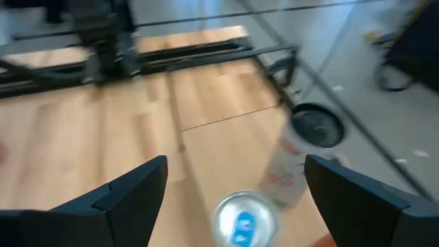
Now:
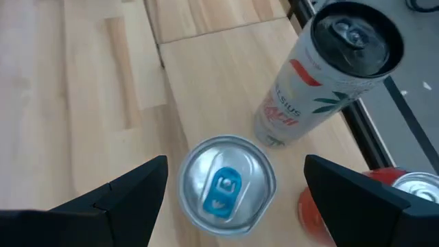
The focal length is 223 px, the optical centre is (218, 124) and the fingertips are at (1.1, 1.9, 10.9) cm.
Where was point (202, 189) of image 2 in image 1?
[228, 229]
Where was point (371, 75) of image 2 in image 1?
[330, 145]
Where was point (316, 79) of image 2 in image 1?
[298, 150]
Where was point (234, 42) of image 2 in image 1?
[239, 126]
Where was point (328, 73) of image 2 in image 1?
[304, 146]
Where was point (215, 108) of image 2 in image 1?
[226, 179]
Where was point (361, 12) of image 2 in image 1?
[318, 109]
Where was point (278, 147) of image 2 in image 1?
[283, 208]
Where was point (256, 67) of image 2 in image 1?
[256, 144]
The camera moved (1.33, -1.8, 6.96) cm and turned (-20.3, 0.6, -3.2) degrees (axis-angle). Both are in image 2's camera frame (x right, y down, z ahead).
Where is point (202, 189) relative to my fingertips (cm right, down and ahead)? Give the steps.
Same point in image 1: (228, 229)
Lens distortion: small
Corrected for the turn = (228, 229) rotated by (20.3, -0.6, 3.2) degrees = (222, 143)
Shift in y = 143 − 189 = -46 px
Pixels from centre = 143 − 124 = 19 px
Depth = (focal length × move down − pixels from centre × move ahead) / shift = (223 × (-1.8) − 19 × 6.96) / (-46) = (-401.4 − 132.24) / (-46) = -533.64 / (-46) = 11.6 cm
Right of the camera = (x − centre x) × depth / focal length = (202 − 218) × 11.6 / 223 = -0.8 cm
Down from the camera = (y − centre y) × depth / focal length = (189 − 124) × 11.6 / 223 = 3.4 cm
From the fingertips = (right, down, depth) − fingertips = (-0.8, 3.4, 11.6) − (1.1, 1.9, 10.9) = (-1.9, 1.5, 0.7) cm
Between the fingers? maybe
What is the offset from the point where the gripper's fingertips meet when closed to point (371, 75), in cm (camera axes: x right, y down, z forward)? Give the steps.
Same point in image 1: (330, 145)
Lens distortion: small
Corrected for the turn = (330, 145) rotated by (20.3, -0.6, 3.2) degrees = (331, 71)
Shift in x = 331 − 371 = -40 px
Pixels from centre = 331 − 218 = 113 px
Depth = (focal length × move right − pixels from centre × move ahead) / shift = (223 × 1.33 − 113 × 6.96) / (-40) = (296.59 − 786.48) / (-40) = -489.89 / (-40) = 12.2 cm
Right of the camera = (x − centre x) × depth / focal length = (371 − 218) × 12.2 / 223 = 8.4 cm
Down from the camera = (y − centre y) × depth / focal length = (75 − 124) × 12.2 / 223 = -2.7 cm
From the fingertips = (right, down, depth) − fingertips = (8.4, -2.7, 12.2) − (1.1, 1.9, 10.9) = (7.3, -4.6, 1.3) cm
Between the fingers? no
